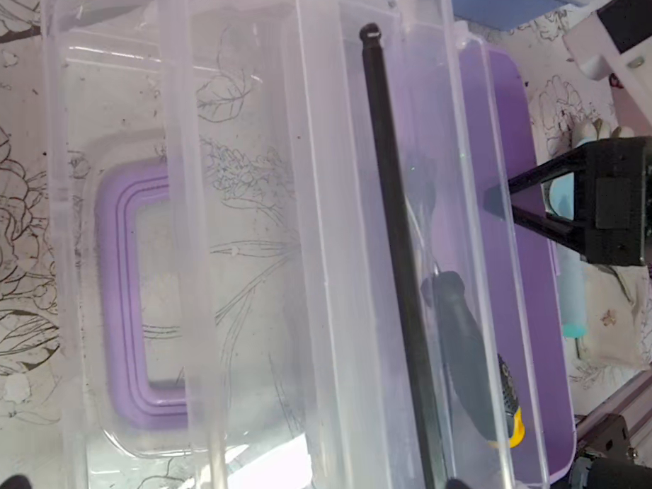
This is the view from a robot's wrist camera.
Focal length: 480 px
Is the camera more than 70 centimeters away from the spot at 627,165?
No

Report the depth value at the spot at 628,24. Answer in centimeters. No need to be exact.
31 centimeters

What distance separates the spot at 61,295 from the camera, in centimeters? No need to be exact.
21 centimeters

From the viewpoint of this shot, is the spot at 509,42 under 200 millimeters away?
No

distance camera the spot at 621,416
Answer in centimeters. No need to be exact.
55 centimeters

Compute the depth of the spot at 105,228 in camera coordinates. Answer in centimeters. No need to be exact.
23 centimeters

